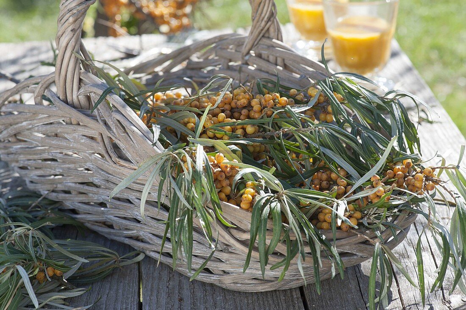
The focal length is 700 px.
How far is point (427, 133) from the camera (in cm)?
80.1
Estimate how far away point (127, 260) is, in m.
0.632
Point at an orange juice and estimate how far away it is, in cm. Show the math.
Location: (361, 43)
Edges: (333, 49), (392, 36)
Apparent size = sqrt((392 - 333)**2 + (49 - 36)**2) = 60 px
Actual size ~ 7.5 cm
Depth = focal length * actual size / apparent size = 700 * 7.5 / 60 = 87.5 cm
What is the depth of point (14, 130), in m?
0.676
